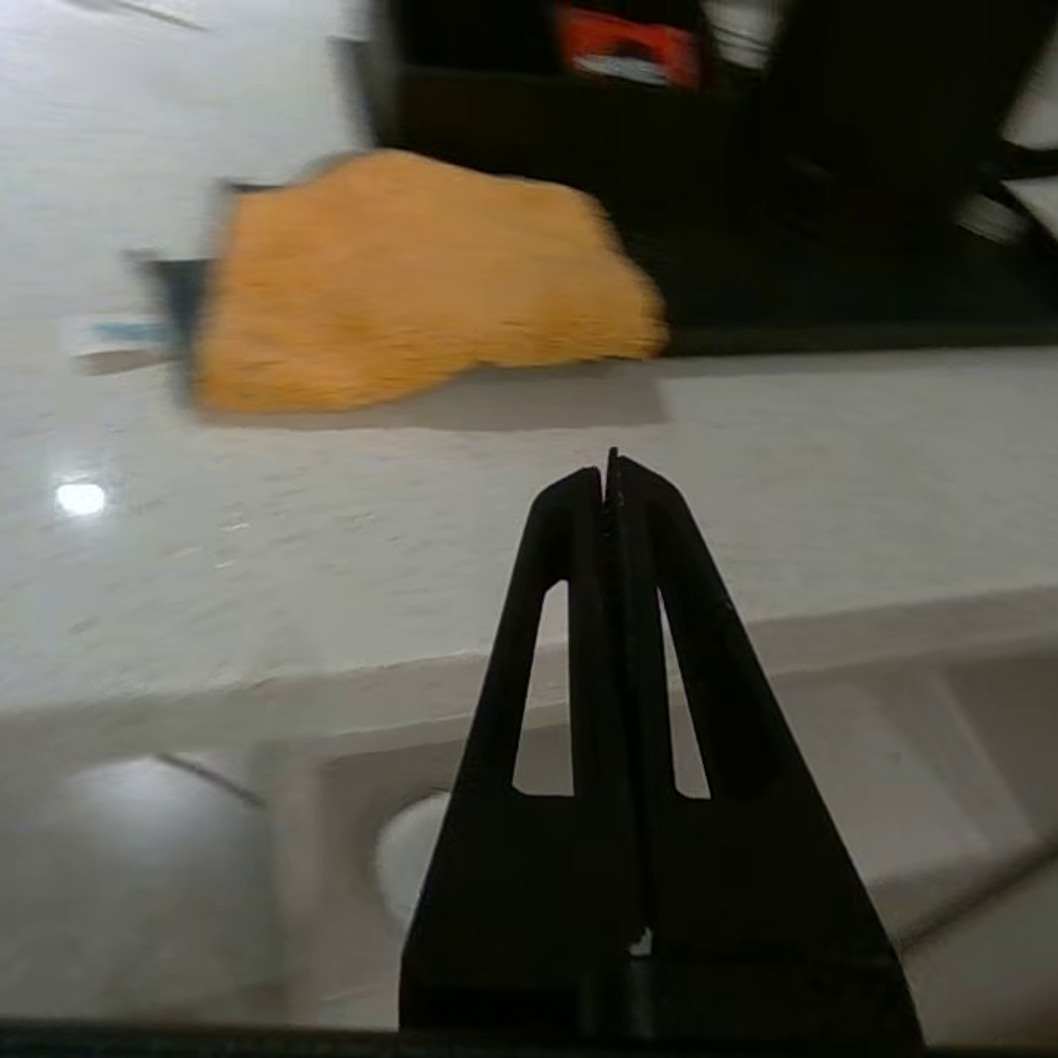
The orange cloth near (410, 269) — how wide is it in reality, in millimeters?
165 millimeters.
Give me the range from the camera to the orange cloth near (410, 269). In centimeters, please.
35 centimeters.
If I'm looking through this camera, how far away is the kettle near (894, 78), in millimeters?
414 millimeters.
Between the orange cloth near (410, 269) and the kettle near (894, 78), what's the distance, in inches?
10 inches.
